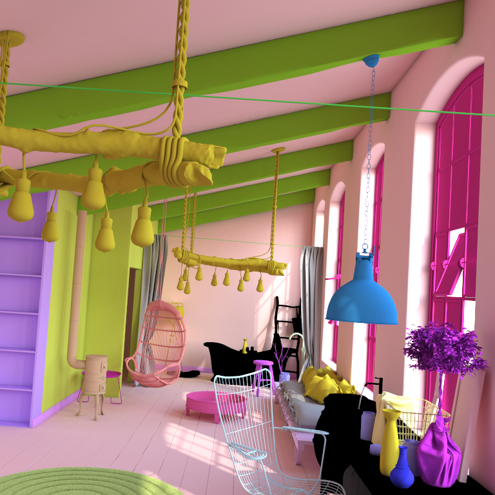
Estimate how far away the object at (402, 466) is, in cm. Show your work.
Edge pixels: (399, 446), (408, 488)
Actual span ≈ 24.5 cm
Apparent span = √((408 − 399)² + (488 − 446)²) = 43 px
Focal length ≈ 570 px
Depth = focal length × actual span ÷ apparent span = 570 × 24.5 ÷ 43 = 324.8 cm
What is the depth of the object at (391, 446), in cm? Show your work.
Edge pixels: (392, 408), (388, 476)
Actual span ≈ 41.0 cm
Apparent span = √((392 − 388)² + (476 − 408)²) = 68 px
Depth = focal length × actual span ÷ apparent span = 570 × 41.0 ÷ 68 = 343.7 cm
